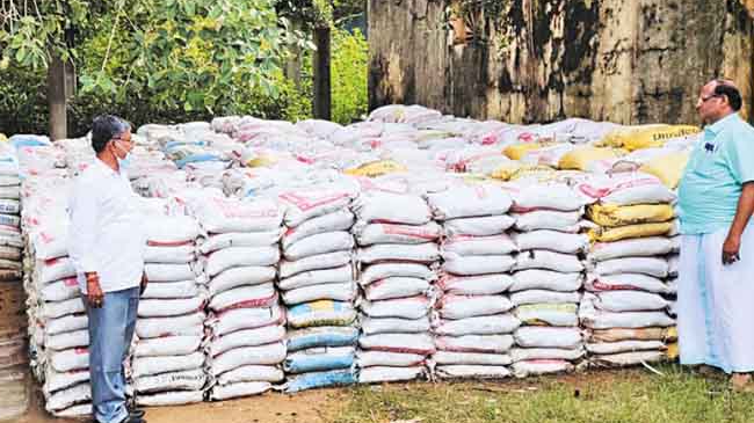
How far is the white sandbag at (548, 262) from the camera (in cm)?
539.5
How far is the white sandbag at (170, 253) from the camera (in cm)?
492.2
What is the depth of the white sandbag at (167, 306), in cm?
491.4
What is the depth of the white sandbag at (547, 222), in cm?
540.6
